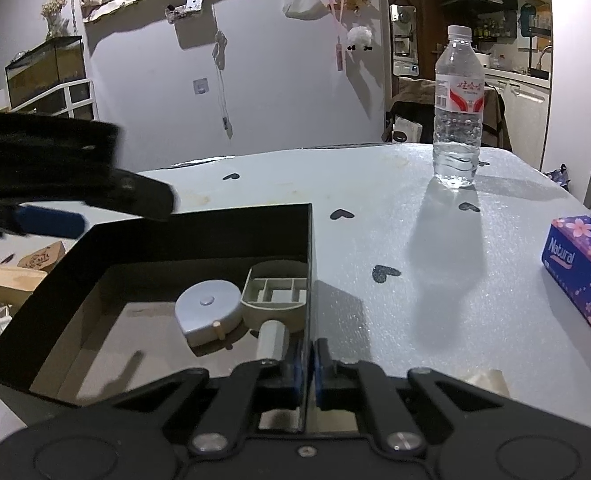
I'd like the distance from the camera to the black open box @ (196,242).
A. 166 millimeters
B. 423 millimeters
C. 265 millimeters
C

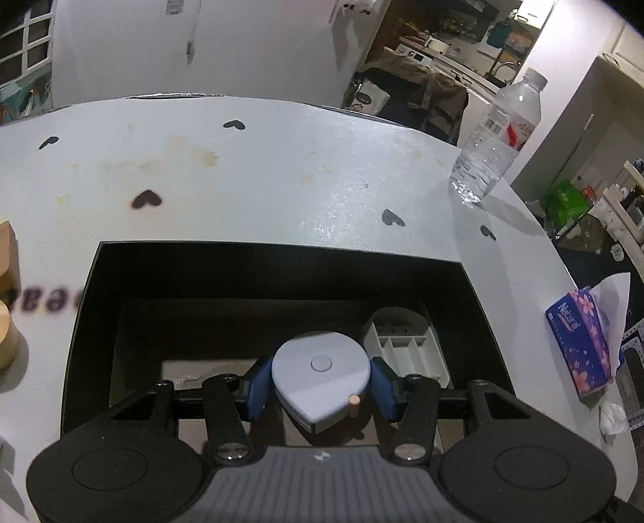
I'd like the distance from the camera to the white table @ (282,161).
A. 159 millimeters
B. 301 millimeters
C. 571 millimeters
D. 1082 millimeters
B

